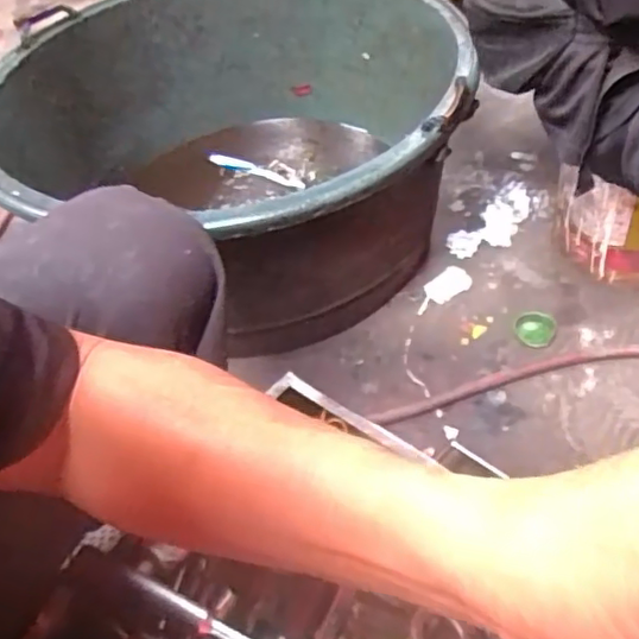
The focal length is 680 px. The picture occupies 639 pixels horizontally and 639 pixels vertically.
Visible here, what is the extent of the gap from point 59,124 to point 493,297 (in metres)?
0.620

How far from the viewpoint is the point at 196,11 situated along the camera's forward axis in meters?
0.983

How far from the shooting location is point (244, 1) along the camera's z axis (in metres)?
0.979

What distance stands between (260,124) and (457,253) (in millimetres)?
426

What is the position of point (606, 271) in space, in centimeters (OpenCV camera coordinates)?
(34.6, -5.8, 79.5)

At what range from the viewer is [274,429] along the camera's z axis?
290 millimetres

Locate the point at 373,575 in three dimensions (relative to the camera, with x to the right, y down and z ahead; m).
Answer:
(0.020, 0.091, 0.257)

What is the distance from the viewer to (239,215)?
59.0 cm

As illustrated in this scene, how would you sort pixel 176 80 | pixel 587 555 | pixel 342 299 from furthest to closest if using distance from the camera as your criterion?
1. pixel 176 80
2. pixel 342 299
3. pixel 587 555

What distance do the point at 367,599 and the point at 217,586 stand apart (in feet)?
0.429

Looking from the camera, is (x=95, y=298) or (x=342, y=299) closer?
(x=95, y=298)

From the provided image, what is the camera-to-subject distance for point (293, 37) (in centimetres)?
100.0

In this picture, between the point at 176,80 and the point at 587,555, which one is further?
the point at 176,80

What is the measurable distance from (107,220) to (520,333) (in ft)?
1.675

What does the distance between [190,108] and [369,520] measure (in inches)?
36.36

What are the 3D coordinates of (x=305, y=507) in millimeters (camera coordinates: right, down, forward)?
(-4, 70, 268)

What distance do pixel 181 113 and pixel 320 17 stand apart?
0.262 metres

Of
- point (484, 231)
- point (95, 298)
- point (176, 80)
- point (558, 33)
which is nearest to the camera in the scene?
point (95, 298)

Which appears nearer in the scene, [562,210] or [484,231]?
[562,210]

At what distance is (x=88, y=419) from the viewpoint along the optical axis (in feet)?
1.105

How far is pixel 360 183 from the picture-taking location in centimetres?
59.8

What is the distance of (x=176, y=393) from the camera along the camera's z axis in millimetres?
323

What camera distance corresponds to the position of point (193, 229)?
438mm
